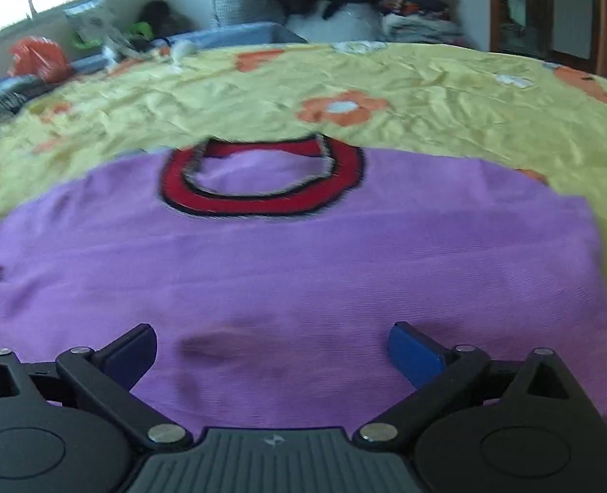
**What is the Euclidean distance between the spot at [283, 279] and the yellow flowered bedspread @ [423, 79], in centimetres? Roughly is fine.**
37 cm

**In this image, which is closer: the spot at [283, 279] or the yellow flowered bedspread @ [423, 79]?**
the spot at [283, 279]

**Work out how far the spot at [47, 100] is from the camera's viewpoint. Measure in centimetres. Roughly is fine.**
63 cm

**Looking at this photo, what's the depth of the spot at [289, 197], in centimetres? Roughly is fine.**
24 cm

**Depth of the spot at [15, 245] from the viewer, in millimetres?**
251 mm

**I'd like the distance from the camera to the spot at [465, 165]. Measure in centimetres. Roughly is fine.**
24 cm

